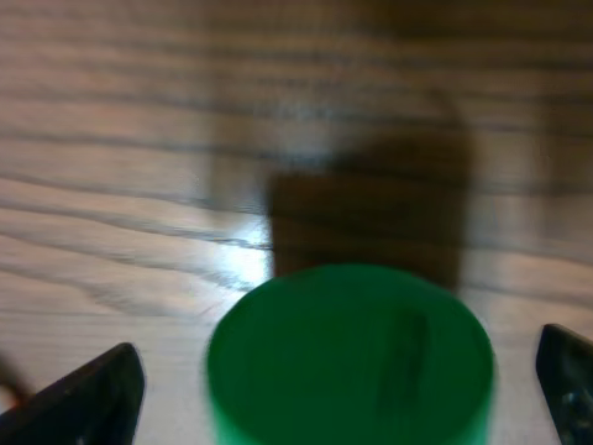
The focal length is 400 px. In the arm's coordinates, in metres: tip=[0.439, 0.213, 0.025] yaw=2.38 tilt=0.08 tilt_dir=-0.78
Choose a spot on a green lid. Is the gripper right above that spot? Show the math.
Green lid: pixel (350, 362)
Going straight down, the gripper lands at: (327, 368)
Gap right in the image: about 0.006 m
Gap up in the image: about 0.008 m
Image right, in the arm's axes = (cos(yaw), sin(yaw)) = (cos(2.38), sin(2.38)) = (-0.724, 0.690)
Image up, in the arm's axes = (-sin(yaw), cos(yaw)) = (-0.690, -0.724)
Move = gap right * image right + gap up * image up = 0.006 * (-0.724, 0.690) + 0.008 * (-0.690, -0.724) = (-0.010, -0.002) m
New position = tip + move = (0.439, 0.213) + (-0.010, -0.002) = (0.429, 0.211) m
Distance to move = sqrt((-0.010)^2 + (-0.002)^2) = 0.010 m
Lined up (within 0.02 m)? 0.010 < 0.02, so yes
